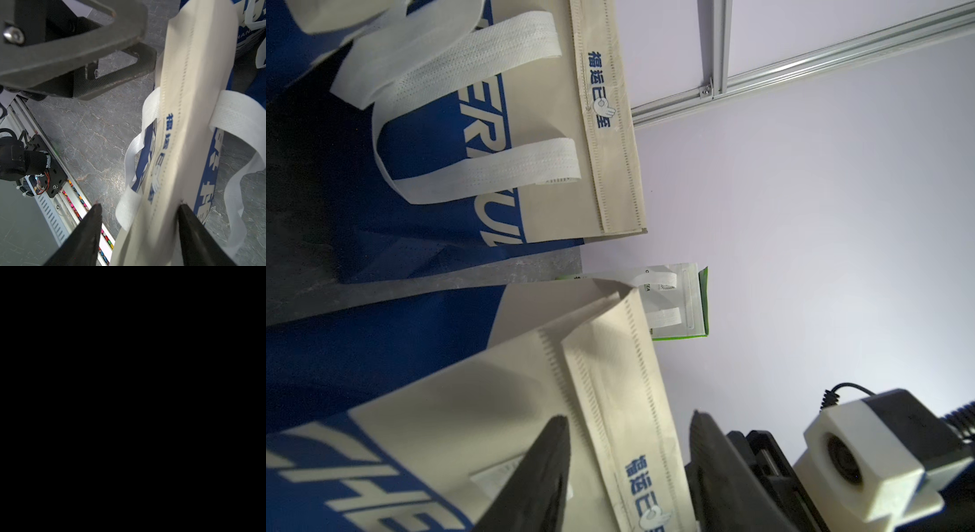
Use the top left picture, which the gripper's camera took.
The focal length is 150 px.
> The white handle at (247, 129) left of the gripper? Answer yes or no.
No
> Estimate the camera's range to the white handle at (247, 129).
9.1 cm
